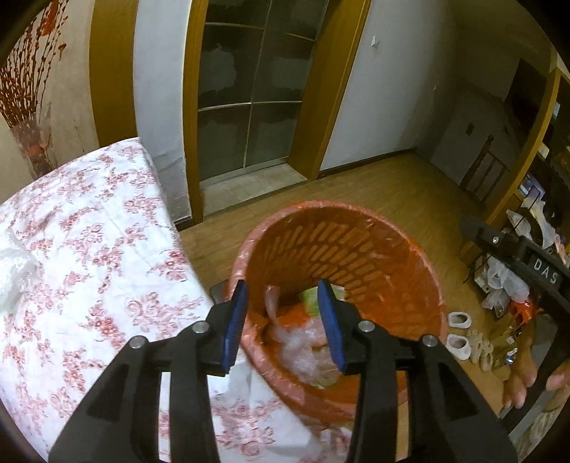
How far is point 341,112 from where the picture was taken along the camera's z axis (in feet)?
4.457

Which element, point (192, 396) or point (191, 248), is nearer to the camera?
point (192, 396)

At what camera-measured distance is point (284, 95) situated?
4.222ft

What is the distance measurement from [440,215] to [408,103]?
131.8 cm

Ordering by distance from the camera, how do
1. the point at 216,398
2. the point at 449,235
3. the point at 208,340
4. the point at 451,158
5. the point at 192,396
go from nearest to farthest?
the point at 192,396, the point at 208,340, the point at 216,398, the point at 449,235, the point at 451,158

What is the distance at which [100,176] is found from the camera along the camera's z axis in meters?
0.256

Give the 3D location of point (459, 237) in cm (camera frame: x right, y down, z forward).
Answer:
(179.7, 4.7, 171.4)

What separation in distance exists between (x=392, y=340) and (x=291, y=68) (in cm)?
155.9

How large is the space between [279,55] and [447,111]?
12.265ft

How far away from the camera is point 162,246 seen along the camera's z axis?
0.665 feet

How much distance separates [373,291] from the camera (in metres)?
0.362

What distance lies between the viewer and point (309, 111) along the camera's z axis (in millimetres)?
1396

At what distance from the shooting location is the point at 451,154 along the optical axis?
308.9 cm

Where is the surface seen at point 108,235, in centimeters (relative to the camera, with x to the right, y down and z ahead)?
(-20.2, 0.3, 19.3)

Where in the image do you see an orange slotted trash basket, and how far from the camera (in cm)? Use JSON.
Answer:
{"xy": [356, 249], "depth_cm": 35.5}

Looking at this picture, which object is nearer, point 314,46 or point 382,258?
point 382,258

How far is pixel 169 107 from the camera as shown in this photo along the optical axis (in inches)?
25.88

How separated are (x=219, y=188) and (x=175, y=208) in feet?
1.510

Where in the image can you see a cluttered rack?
(509, 278)

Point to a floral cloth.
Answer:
(78, 249)

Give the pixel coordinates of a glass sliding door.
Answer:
(249, 100)
